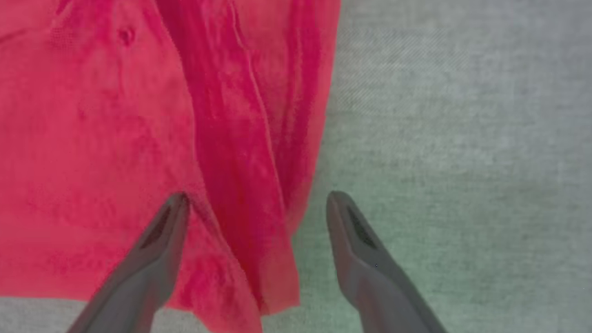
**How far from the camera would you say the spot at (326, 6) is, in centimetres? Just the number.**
10.7

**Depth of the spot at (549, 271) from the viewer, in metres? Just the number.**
0.123

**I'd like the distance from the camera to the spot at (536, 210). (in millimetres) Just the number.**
120

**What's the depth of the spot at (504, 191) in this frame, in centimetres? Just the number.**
11.9

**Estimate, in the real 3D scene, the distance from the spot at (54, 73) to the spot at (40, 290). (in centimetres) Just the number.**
9.3

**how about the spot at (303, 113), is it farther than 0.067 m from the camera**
Yes.

